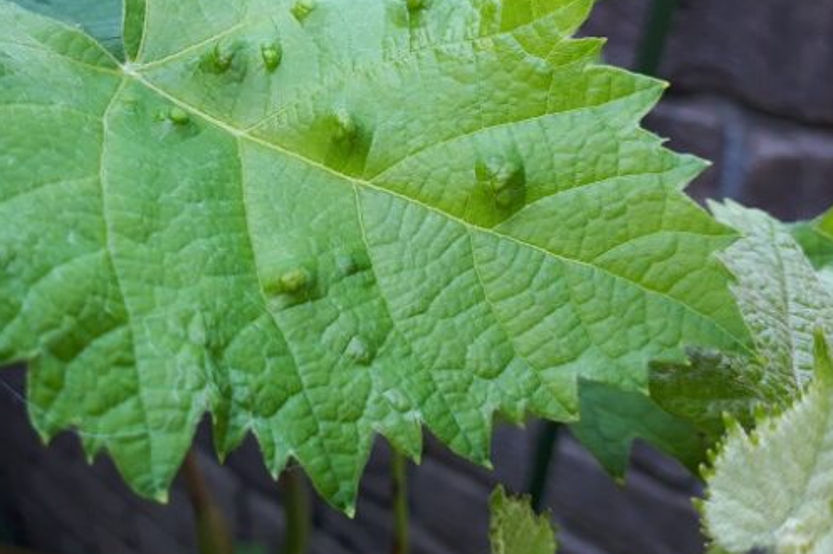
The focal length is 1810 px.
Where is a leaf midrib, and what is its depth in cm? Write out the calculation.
Location: (412, 200)
Edge pixels: (120, 69), (729, 336)
Size in the image = sqrt((729 - 120)^2 + (336 - 69)^2) = 665 px
Actual size: about 9.8 cm
Depth = focal length * actual size / size in the image = 1810 * 9.8 / 665 = 26.7 cm
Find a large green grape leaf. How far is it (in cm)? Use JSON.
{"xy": [264, 172], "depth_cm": 26.3}
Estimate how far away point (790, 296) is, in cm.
26.2
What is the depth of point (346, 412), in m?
0.248
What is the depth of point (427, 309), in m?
0.252
